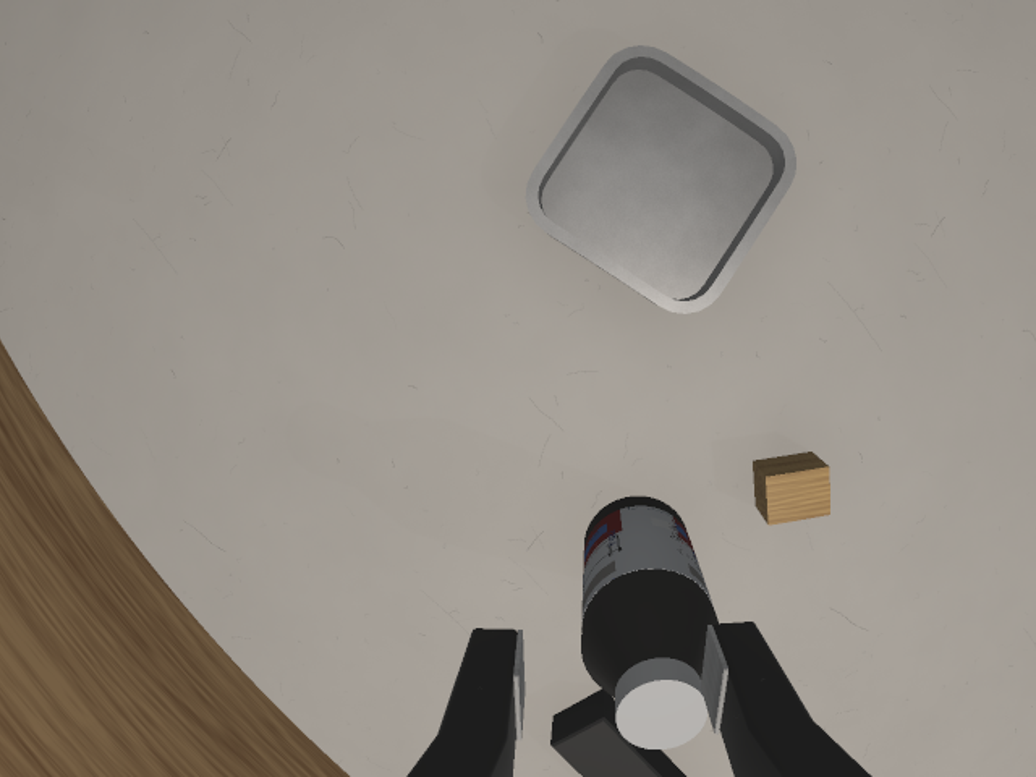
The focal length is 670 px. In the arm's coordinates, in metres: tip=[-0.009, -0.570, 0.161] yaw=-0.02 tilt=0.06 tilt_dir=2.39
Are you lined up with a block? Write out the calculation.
Block: at (792, 488)
Where the gripper would land: (600, 418)
Error right in the image ≈ 0.091 m
Error up in the image ≈ -0.028 m
Image right, in the arm's axes = (cos(yaw), sin(yaw)) = (cos(-0.02), sin(-0.02)) = (1.000, -0.020)
Image up, in the arm's axes = (-sin(yaw), cos(yaw)) = (0.020, 1.000)
Move = error right * image right + error up * image up = 0.091 * (1.000, -0.020) + (-0.028) * (0.020, 1.000) = (0.090, -0.030) m
Goal = tip + move = (-0.009, -0.570) + (0.090, -0.030) = (0.081, -0.600) m
Length of the move = sqrt(0.090^2 + (-0.030)^2) = 0.095 m
Lined up (within 0.02 m)? 0.095 >= 0.02, so no
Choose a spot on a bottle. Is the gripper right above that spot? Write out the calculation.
Bottle: at (646, 620)
Where the gripper would land: (600, 418)
Error right in the image ≈ 0.015 m
Error up in the image ≈ -0.047 m
Image right, in the arm's axes = (cos(yaw), sin(yaw)) = (cos(-0.02), sin(-0.02)) = (1.000, -0.020)
Image up, in the arm's axes = (-sin(yaw), cos(yaw)) = (0.020, 1.000)
Move = error right * image right + error up * image up = 0.015 * (1.000, -0.020) + (-0.047) * (0.020, 1.000) = (0.014, -0.047) m
Goal = tip + move = (-0.009, -0.570) + (0.014, -0.047) = (0.005, -0.617) m
Length of the move = sqrt(0.014^2 + (-0.047)^2) = 0.049 m
Lined up (within 0.02 m)? 0.049 >= 0.02, so no
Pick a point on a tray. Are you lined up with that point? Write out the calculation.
Tray: at (661, 178)
Where the gripper would land: (600, 418)
Error right in the image ≈ 0.030 m
Error up in the image ≈ 0.116 m
Image right, in the arm's axes = (cos(yaw), sin(yaw)) = (cos(-0.02), sin(-0.02)) = (1.000, -0.020)
Image up, in the arm's axes = (-sin(yaw), cos(yaw)) = (0.020, 1.000)
Move = error right * image right + error up * image up = 0.030 * (1.000, -0.020) + 0.116 * (0.020, 1.000) = (0.032, 0.115) m
Goal = tip + move = (-0.009, -0.570) + (0.032, 0.115) = (0.023, -0.455) m
Length of the move = sqrt(0.032^2 + 0.115^2) = 0.119 m
Lined up (within 0.02 m)? 0.119 >= 0.02, so no
